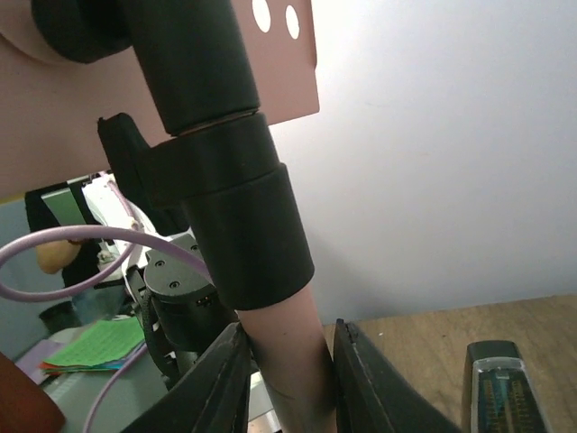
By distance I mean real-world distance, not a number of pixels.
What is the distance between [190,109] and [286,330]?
5.4cm

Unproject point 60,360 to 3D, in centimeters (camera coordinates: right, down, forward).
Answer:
(-58.9, 37.5, 90.6)

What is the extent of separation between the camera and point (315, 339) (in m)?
0.090

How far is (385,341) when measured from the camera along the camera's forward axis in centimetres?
65.0

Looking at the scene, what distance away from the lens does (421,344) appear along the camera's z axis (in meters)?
0.615

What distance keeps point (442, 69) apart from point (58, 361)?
1119 mm

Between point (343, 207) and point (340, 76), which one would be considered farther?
point (343, 207)

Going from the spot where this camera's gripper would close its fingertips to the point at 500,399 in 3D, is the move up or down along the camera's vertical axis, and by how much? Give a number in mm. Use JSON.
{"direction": "down", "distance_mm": 115}

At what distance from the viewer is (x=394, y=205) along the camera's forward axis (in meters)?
0.709

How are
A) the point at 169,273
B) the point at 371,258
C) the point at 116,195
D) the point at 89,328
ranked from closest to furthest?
the point at 169,273 < the point at 116,195 < the point at 371,258 < the point at 89,328

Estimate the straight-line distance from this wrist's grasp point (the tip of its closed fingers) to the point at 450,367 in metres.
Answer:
0.556

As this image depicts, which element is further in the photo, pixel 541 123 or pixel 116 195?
pixel 541 123

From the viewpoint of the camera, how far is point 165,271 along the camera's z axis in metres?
0.240

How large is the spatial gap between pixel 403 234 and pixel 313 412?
673 millimetres

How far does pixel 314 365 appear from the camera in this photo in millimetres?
89

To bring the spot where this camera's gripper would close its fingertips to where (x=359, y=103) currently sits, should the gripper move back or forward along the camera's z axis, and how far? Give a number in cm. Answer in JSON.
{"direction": "forward", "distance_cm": 56.7}

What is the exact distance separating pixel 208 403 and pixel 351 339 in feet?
0.120

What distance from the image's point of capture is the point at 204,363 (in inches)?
2.80

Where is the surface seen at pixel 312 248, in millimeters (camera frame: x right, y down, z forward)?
(56, 71, 777)

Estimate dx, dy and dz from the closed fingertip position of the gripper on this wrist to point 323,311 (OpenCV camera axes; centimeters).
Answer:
(8.3, 18.8, 72.5)

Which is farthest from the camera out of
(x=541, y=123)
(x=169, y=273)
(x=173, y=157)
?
(x=541, y=123)

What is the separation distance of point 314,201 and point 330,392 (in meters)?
0.656

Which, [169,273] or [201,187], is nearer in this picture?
[201,187]

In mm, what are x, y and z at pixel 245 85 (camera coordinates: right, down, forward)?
(-9, -28, 74)

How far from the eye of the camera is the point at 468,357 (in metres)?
0.306

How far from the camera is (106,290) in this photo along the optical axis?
1.426 m

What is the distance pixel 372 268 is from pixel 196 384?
0.729 metres
